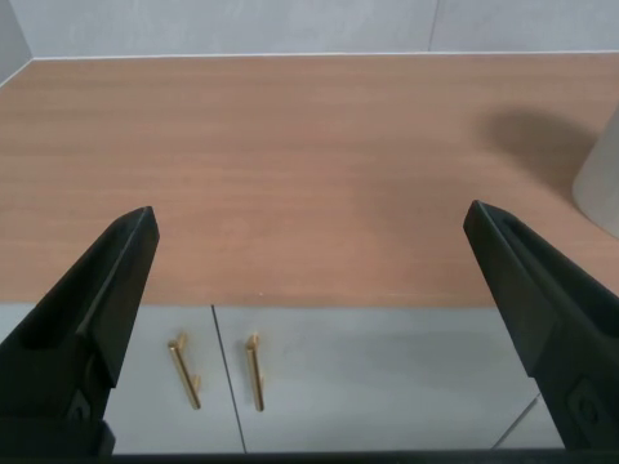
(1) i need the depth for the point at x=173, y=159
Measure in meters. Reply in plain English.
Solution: The distance from the camera to the point at x=173, y=159 is 0.555 meters.
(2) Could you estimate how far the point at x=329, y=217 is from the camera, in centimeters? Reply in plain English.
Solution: From where the picture was taken, the point at x=329, y=217 is about 47.8 centimeters away.
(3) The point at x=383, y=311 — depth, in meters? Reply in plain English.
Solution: Along the camera's viewing axis, the point at x=383, y=311 is 0.414 meters out.
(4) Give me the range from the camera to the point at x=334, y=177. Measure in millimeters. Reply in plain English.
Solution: The range from the camera to the point at x=334, y=177 is 535 millimeters.
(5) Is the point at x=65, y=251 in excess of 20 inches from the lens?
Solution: No
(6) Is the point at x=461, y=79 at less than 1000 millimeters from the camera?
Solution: Yes
